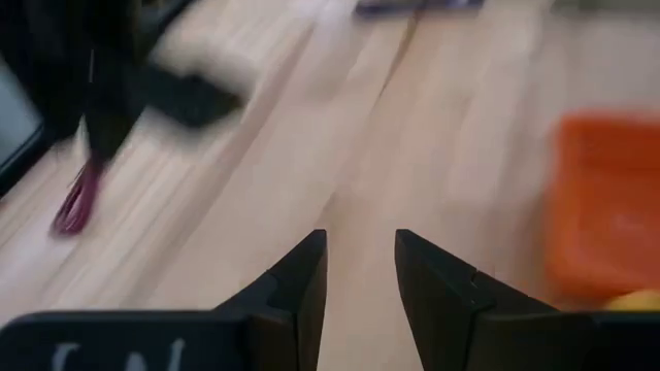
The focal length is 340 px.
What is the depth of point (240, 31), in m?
0.496
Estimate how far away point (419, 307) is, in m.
0.084
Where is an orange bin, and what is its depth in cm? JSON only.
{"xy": [603, 211], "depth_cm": 24.4}
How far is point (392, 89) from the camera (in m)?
0.366
